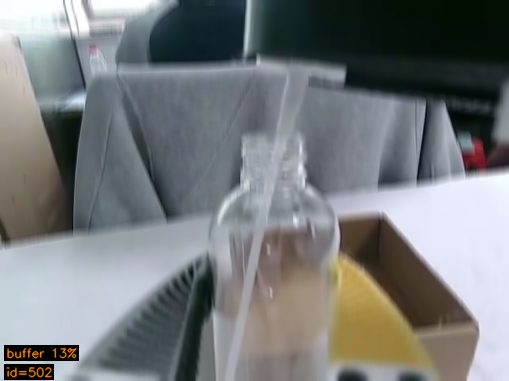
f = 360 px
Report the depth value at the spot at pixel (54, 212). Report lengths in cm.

Looks like 115.9 centimeters.

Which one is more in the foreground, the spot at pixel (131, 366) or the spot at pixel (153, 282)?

That would be the spot at pixel (131, 366).

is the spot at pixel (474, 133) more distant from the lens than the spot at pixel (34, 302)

Yes.

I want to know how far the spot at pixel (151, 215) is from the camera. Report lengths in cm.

It's roughly 48.8 centimeters from the lens.

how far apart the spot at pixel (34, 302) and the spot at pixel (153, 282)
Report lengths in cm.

The distance is about 12.2 centimeters.

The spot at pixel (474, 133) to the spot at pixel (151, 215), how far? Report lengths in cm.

I get 173.4 centimeters.

